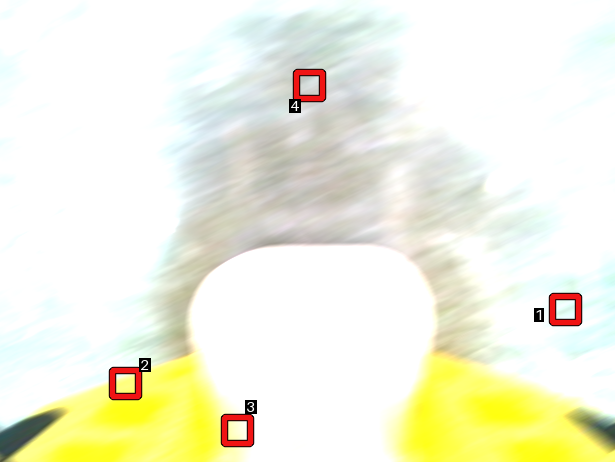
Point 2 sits 74 millimetres from the camera.
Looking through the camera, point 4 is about 66 millimetres away.
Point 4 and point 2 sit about 67 millimetres from each other.
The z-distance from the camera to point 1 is 84 millimetres.
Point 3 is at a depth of 72 millimetres.
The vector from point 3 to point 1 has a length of 76 millimetres.
